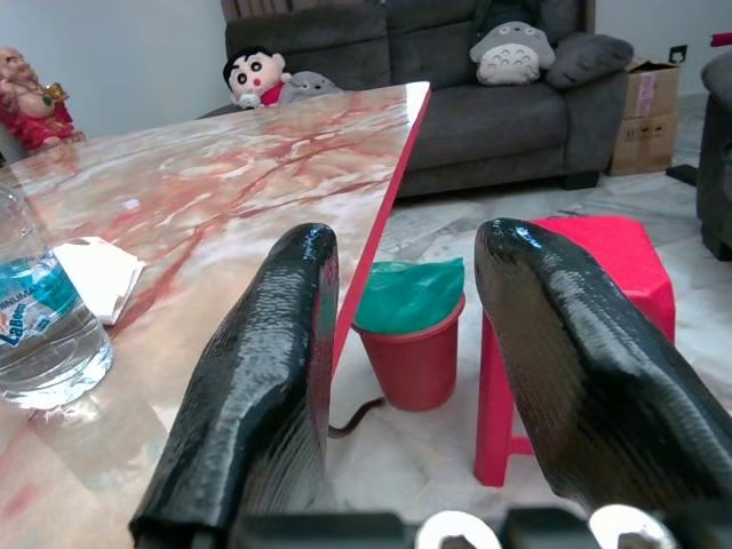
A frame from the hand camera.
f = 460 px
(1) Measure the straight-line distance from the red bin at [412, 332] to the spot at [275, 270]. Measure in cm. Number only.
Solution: 83.5
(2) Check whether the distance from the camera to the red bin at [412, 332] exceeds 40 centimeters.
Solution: yes
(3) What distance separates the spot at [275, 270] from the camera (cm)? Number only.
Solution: 7.1
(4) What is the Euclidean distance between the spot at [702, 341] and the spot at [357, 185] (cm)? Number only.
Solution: 96.3
